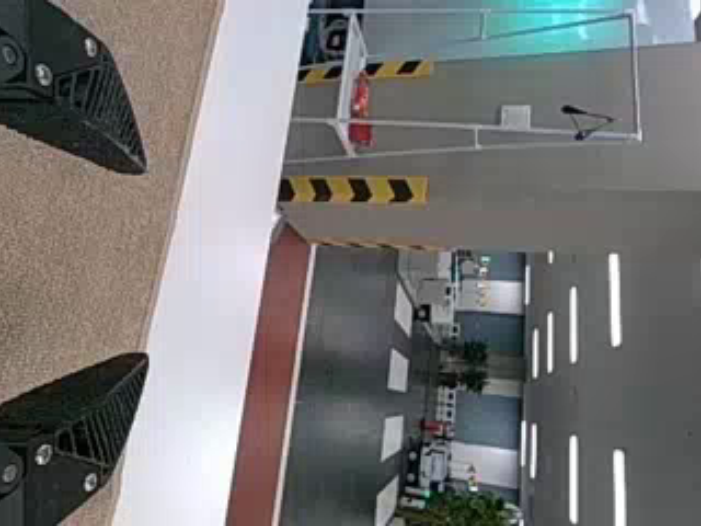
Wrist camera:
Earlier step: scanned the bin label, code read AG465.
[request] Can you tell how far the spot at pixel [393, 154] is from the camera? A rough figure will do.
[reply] ~2.1 m
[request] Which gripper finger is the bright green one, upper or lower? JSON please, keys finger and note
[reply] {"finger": null, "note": "neither is green, both gripper fingers are black"}
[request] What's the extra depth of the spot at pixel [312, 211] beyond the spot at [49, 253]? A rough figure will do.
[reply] ~2.2 m
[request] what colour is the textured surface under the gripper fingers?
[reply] brown / tan
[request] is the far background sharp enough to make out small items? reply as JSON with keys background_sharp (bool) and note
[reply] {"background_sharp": false, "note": "distant items look soft and low-res"}
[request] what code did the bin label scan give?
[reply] AG465
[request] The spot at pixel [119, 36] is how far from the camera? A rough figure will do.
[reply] ~0.3 m
